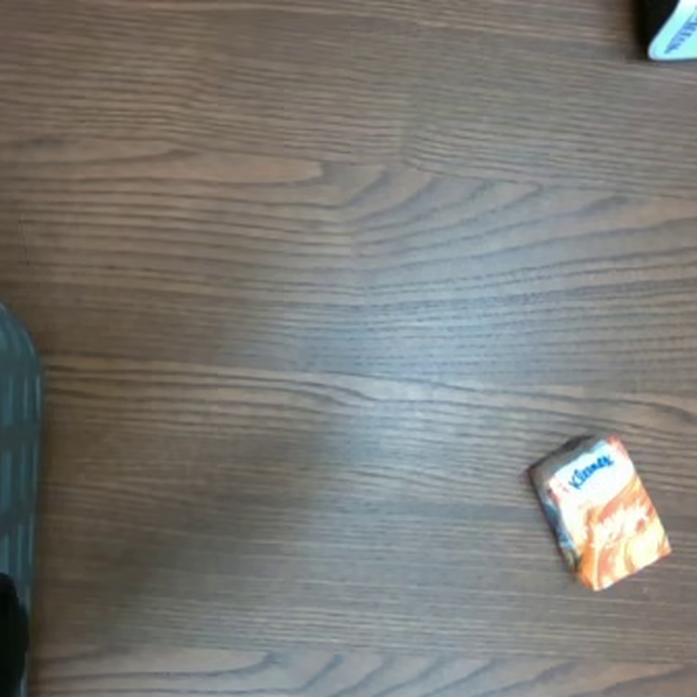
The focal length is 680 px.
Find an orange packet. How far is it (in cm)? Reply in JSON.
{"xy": [596, 505], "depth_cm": 37.5}
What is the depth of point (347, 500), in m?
0.393
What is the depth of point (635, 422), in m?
0.409
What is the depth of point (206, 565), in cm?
38.6
